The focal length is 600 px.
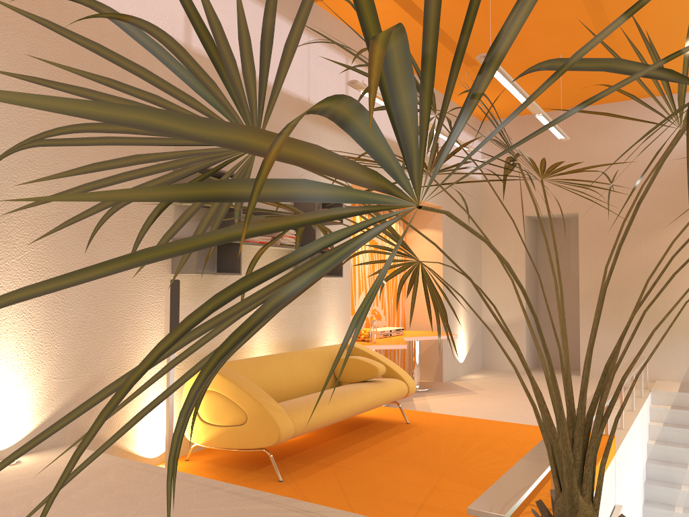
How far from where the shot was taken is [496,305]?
10190 mm

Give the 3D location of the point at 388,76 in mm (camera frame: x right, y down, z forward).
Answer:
(38, -155, 509)

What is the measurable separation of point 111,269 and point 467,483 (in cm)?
383

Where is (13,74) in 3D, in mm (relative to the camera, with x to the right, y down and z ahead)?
(-715, -398, 1289)

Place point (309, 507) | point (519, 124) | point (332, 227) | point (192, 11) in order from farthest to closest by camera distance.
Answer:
point (519, 124) > point (332, 227) > point (309, 507) > point (192, 11)

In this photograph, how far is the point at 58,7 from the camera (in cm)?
367

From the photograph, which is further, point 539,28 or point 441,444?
point 539,28

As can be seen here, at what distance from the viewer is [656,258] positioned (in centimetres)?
895

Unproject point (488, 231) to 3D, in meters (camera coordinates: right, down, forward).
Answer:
(2.48, -0.46, 10.32)

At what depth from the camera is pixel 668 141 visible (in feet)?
29.3

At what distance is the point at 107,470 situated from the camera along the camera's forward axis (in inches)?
124

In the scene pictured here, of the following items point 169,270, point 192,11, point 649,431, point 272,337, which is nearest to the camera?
point 192,11

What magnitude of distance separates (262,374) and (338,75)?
3.43 metres

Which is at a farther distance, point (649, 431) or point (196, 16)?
point (649, 431)

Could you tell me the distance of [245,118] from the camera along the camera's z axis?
149cm

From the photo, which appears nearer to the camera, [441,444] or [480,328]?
[441,444]

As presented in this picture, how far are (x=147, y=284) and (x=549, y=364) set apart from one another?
3271 millimetres

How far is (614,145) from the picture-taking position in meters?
9.31

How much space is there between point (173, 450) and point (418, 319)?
8.55 metres

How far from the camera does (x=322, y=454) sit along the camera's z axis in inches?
178

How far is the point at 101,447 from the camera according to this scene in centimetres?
76

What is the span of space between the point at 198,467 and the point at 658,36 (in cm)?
668

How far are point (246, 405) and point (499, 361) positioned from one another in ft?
23.0
